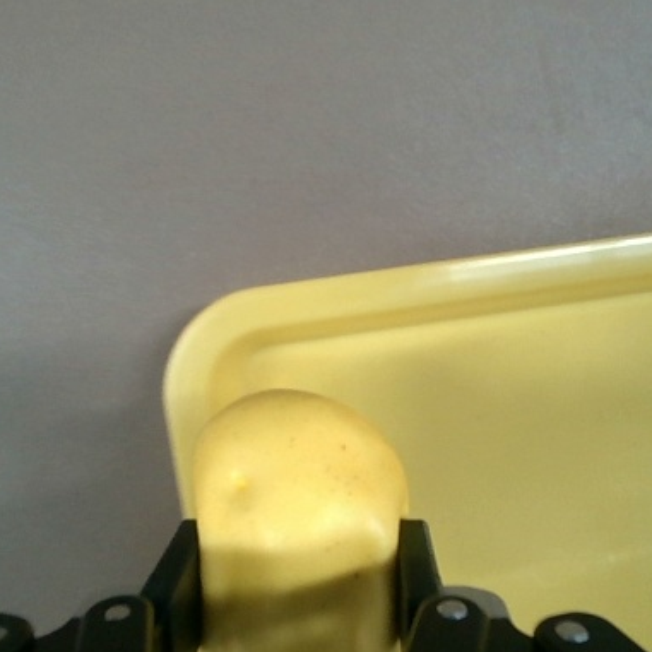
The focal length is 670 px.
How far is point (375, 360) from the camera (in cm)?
25.8
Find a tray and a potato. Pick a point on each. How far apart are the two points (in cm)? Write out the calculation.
Tray: pixel (613, 428), depth ≈ 26.7 cm
Potato: pixel (295, 553), depth ≈ 12.9 cm
Difference in the image plane ≈ 11.8 cm
Depth difference = 26.7 − 12.9 = 13.8 cm
Distance = √(difference in the image plane² + depth difference²) = √(11.8² + 13.8²) = 18.2 cm
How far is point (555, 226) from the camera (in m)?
0.261
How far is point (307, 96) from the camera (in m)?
0.251
